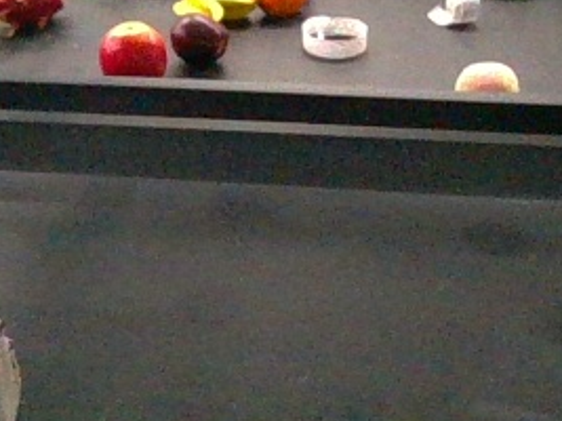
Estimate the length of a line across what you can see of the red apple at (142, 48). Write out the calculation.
Actual size: about 8.6 cm
Edge pixels: (102, 47), (165, 50)
Size in the image = sqrt((165 - 102)^2 + (50 - 47)^2) = 63 px
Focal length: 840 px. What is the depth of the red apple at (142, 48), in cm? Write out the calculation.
Distance from the camera = focal length * actual size / size in the image = 840 * 8.6 / 63 = 114.7 cm
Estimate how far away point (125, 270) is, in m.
0.82
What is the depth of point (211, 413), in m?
0.66
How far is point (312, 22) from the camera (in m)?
1.30
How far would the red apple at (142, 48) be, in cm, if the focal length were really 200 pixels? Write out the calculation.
Distance from the camera = focal length * actual size / size in the image = 200 * 8.6 / 63 = 27.3 cm
